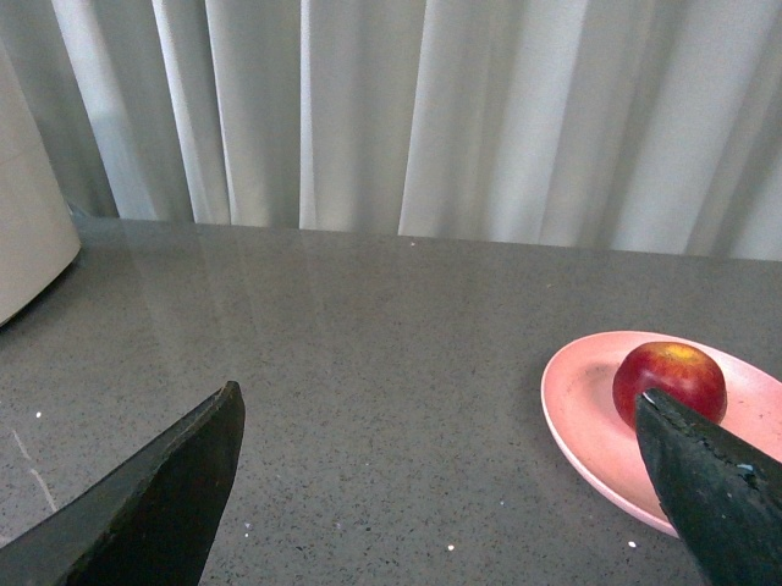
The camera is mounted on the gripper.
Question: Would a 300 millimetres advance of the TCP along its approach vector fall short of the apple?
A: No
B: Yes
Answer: A

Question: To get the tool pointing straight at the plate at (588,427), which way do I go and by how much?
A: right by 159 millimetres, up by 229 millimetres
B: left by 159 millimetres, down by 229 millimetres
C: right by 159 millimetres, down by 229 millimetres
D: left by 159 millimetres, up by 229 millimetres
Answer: C

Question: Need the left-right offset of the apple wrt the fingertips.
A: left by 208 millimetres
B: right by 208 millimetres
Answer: B

